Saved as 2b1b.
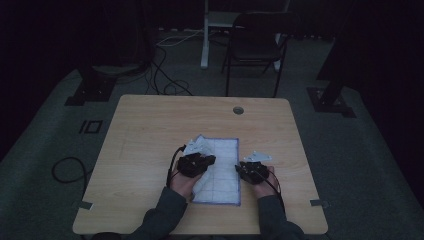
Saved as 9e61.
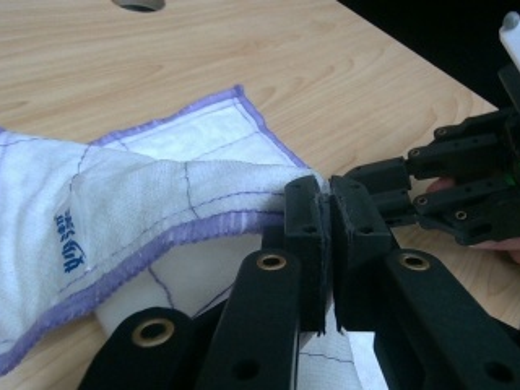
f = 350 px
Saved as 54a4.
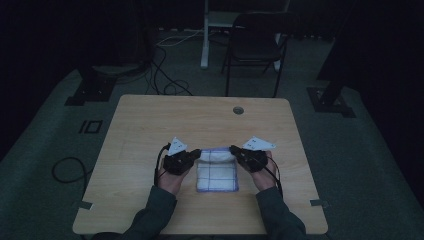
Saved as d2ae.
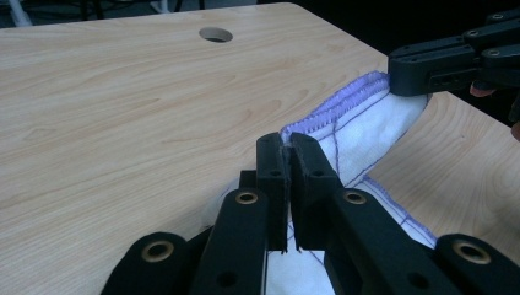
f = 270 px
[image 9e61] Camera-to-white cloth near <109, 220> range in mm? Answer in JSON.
{"value_mm": 143}
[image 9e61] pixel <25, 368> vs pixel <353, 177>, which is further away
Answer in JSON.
{"value": "pixel <353, 177>"}
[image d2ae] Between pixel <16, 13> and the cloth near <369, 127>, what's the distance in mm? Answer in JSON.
{"value_mm": 1826}
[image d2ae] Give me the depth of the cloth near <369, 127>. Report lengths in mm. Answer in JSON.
{"value_mm": 148}
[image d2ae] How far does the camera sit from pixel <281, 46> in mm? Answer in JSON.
{"value_mm": 410}
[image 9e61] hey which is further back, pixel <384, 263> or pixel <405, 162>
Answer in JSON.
{"value": "pixel <405, 162>"}
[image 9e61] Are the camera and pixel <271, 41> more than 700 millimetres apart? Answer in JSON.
{"value": false}
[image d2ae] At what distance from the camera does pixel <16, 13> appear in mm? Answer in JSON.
{"value_mm": 1303}
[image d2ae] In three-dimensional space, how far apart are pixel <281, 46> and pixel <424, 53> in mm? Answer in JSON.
{"value_mm": 282}
